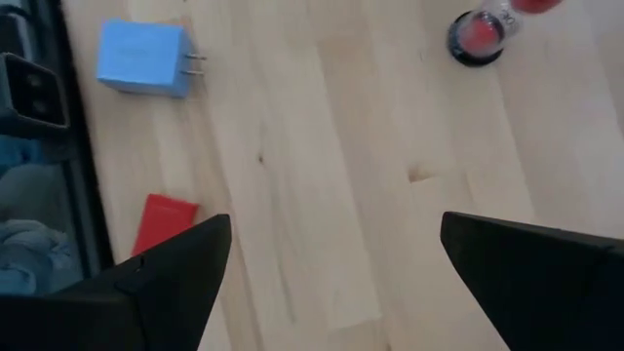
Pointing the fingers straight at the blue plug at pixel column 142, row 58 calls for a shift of 12.9 cm left and 5.4 cm up.
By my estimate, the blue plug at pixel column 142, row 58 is 22.2 cm from the camera.
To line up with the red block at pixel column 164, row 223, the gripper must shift left.
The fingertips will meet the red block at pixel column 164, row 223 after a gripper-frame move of 11.7 cm left, 5.8 cm down and 10.5 cm forward.
